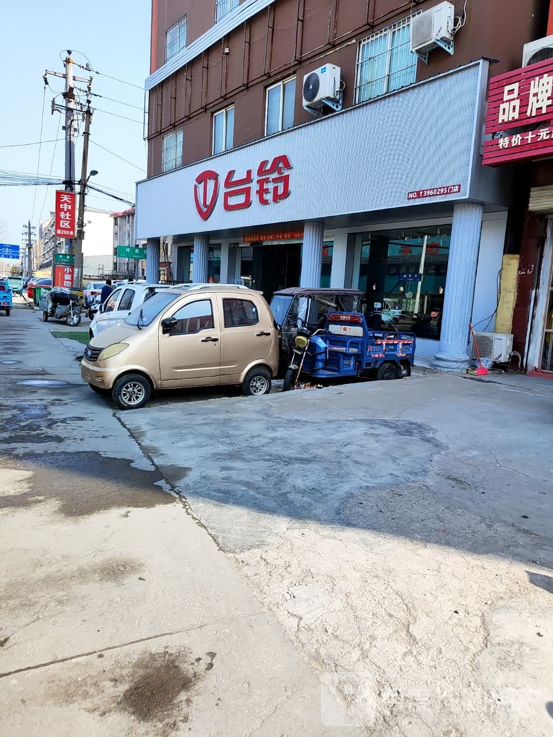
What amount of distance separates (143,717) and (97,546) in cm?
161

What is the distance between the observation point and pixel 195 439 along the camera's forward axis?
6.37m

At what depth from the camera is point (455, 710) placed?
2.37 meters

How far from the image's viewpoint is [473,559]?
3.71 meters

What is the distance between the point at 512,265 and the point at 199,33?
18.1m

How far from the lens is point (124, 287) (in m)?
14.3

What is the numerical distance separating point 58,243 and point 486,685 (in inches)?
2757

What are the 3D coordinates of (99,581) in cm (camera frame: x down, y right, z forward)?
(131, -109, 327)

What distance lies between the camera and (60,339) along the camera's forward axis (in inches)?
696

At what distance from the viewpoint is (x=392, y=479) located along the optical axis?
520 centimetres

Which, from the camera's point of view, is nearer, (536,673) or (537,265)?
(536,673)

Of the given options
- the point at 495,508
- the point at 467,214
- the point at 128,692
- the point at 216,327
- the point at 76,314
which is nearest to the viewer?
the point at 128,692

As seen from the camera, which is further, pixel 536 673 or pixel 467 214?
pixel 467 214

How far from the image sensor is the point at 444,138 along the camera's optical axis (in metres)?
11.5

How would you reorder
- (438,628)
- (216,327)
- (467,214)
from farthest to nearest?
(467,214), (216,327), (438,628)

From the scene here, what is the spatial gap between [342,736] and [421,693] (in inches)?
18.5

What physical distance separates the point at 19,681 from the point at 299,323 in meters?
9.25

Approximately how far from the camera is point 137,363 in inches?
318

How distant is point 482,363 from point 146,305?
297 inches

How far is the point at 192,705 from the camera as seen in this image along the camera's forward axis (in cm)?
233

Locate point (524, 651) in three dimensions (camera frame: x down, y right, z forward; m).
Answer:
(1.48, 1.29, 2.77)

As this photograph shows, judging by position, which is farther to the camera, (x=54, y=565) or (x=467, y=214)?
(x=467, y=214)

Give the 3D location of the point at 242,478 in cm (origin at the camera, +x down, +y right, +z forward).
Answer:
(106, -33, 509)
